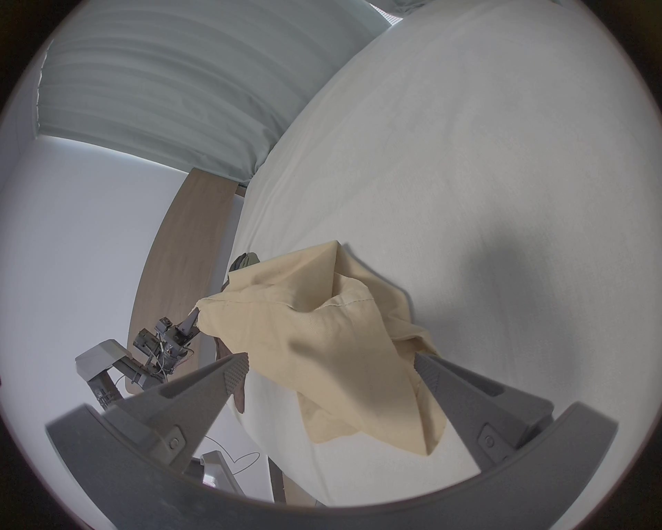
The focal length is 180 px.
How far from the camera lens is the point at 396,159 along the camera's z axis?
0.205 metres

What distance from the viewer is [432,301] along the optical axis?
13.9cm

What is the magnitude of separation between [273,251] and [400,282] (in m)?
0.361

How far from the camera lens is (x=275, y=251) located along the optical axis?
0.444m

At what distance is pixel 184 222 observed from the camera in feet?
2.990

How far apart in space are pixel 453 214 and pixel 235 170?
1473 mm

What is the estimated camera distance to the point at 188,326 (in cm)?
32.4

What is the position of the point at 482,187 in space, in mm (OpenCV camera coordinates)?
(134, -68, 118)

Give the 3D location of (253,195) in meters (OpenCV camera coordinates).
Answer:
(-0.445, -0.402, 0.946)

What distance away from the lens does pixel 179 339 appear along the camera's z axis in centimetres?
31.2

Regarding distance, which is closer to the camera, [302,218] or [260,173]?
[302,218]

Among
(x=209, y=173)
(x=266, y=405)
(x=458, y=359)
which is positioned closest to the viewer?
(x=458, y=359)

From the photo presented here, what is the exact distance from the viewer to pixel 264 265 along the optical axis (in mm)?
247

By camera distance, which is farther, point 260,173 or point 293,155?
point 260,173

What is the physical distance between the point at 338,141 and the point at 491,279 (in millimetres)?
384

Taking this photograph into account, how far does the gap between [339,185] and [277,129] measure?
1023 millimetres

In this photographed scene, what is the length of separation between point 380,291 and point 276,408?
0.315 m

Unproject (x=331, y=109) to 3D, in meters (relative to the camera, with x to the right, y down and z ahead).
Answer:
(0.003, -0.487, 0.451)

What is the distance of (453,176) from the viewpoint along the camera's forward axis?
0.142 metres

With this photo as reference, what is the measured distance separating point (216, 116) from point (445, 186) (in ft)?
4.319

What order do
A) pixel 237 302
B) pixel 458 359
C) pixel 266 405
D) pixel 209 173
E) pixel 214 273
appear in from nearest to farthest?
pixel 458 359
pixel 237 302
pixel 266 405
pixel 214 273
pixel 209 173

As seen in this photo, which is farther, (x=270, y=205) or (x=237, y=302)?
(x=270, y=205)

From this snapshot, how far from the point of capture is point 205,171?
3.566 feet
